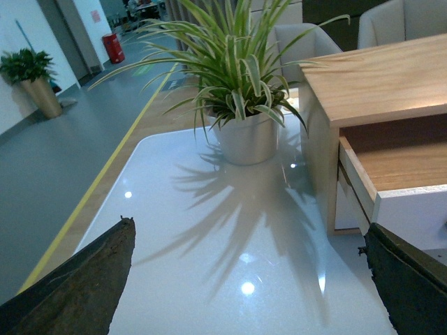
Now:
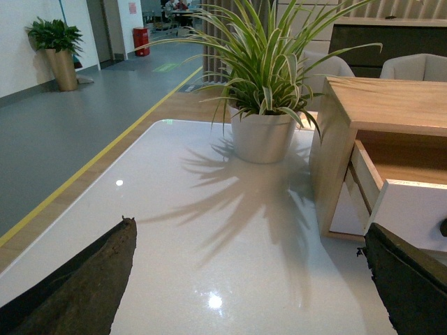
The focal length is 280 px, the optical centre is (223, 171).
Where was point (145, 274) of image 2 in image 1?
[157, 320]
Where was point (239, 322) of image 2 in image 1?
out of view
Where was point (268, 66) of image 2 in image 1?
[234, 67]
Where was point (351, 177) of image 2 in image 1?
[344, 178]
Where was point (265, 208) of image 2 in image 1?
[266, 215]
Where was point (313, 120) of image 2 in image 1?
[296, 112]
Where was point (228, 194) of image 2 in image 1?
[226, 207]
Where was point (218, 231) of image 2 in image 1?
[222, 253]
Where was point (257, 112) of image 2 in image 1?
[234, 117]
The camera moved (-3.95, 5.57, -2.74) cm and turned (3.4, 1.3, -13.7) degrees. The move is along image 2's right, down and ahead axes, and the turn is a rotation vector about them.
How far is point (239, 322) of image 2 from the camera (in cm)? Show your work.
Same point in image 1: out of view, so can't triangulate
Depth ≈ 34.7 cm
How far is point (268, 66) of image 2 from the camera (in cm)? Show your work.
Same point in image 1: (234, 67)
Lens distortion: small
Corrected for the turn = (234, 67) rotated by (-3.4, -1.3, 13.7) degrees = (249, 90)
Disparity in y = 90 − 66 = 24 px
Pixels from centre = 90 − 171 = -81 px
Depth = (focal length × move down − pixels from centre × move ahead) / disparity = (280 × 5.57 − (-81) × (-2.74)) / 24 = (1559.6 − 221.94) / 24 = 1337.66 / 24 = 55.7 cm
